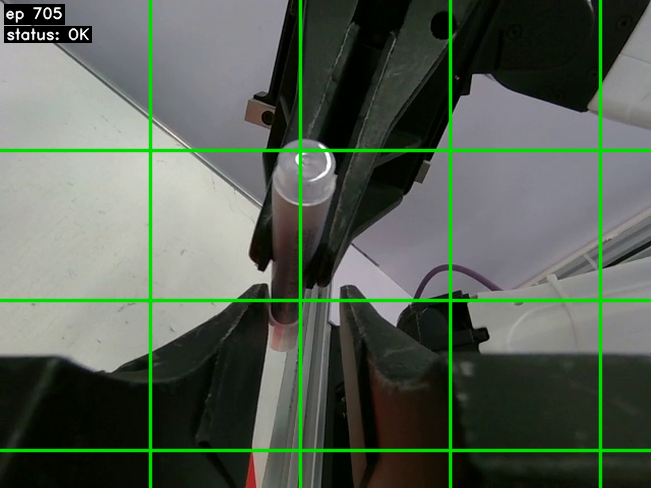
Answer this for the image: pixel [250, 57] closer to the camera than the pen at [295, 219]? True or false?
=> False
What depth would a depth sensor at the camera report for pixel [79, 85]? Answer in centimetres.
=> 39.6 centimeters
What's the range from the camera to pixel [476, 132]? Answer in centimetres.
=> 51.2 centimeters
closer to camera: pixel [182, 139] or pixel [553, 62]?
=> Pixel [553, 62]
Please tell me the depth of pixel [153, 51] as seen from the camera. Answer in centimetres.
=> 47.1 centimeters
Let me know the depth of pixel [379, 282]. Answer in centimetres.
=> 61.8 centimeters
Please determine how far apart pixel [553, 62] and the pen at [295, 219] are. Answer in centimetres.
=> 17.1 centimeters
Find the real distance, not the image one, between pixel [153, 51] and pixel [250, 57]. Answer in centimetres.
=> 11.7 centimeters
